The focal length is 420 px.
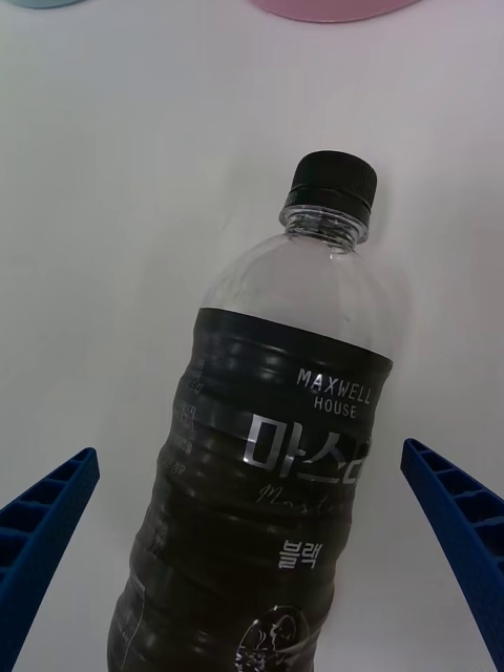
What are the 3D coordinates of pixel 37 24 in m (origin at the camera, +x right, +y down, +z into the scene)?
(-0.121, -0.182, 0.236)

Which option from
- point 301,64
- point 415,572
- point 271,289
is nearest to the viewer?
point 271,289

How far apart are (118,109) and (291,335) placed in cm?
17.8

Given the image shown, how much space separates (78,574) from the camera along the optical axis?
0.193m

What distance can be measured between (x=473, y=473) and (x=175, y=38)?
0.824 feet

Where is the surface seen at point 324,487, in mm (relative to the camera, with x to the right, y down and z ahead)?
(22, 42, 117)

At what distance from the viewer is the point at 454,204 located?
17.4 cm

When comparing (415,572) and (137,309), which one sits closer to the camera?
(415,572)

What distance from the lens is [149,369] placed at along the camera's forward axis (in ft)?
0.644

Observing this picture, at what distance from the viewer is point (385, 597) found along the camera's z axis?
16.3cm

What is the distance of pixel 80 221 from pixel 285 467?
0.560 feet

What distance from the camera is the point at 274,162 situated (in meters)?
0.194

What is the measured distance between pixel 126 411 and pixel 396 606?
141 mm

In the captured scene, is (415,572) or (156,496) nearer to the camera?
(156,496)

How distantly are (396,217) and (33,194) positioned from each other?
189 mm

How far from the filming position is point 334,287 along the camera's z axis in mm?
133

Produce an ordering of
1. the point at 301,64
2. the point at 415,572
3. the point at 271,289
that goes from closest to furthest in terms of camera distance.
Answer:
the point at 271,289, the point at 415,572, the point at 301,64

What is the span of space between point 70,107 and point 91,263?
0.091 m

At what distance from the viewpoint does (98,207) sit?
0.698 ft

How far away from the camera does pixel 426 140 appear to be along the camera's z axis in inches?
7.05

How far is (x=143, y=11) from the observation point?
0.220 metres

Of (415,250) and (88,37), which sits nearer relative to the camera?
(415,250)

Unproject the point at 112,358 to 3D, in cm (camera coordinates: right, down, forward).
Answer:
(-6.6, 0.9, 20.1)
